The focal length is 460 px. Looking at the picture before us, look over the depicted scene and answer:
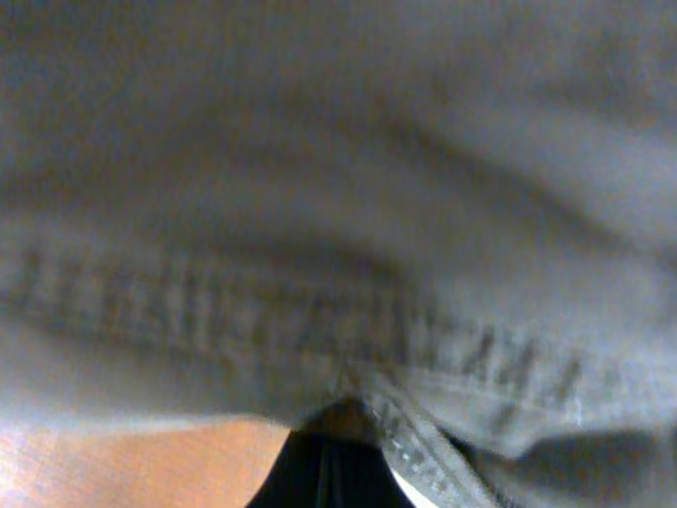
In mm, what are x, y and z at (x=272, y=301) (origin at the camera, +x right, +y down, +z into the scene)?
(-16, 12, 112)

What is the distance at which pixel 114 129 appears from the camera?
4.14 inches

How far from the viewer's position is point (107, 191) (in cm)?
10.8

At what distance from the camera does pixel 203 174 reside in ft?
0.356

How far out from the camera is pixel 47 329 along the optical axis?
10.8 centimetres

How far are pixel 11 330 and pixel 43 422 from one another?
0.029 meters

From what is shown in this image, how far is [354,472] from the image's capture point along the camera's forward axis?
0.062 m

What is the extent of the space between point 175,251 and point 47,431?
0.062m

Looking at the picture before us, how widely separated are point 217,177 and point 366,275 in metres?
0.043

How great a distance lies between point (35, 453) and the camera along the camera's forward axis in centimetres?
12.3

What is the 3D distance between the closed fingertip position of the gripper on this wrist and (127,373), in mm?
52

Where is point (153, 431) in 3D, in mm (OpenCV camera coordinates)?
(-50, 47, 121)

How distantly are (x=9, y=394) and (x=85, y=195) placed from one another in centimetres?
5.4

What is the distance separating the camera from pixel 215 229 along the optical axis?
0.111 m

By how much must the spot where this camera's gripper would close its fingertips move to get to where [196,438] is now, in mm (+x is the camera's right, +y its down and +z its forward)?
(-37, 16, 28)

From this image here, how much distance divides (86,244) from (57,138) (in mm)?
25

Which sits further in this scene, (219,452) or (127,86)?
(219,452)

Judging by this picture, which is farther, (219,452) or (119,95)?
(219,452)

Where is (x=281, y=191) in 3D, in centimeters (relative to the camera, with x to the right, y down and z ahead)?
(-1.4, -1.5, 11.0)

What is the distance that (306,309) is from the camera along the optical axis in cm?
11.3

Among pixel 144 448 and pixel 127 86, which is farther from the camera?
pixel 144 448

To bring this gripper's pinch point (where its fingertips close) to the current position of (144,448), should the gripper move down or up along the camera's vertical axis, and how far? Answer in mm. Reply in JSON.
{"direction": "down", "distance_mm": 19}

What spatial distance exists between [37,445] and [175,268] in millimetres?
65

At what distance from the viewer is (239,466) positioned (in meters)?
0.125
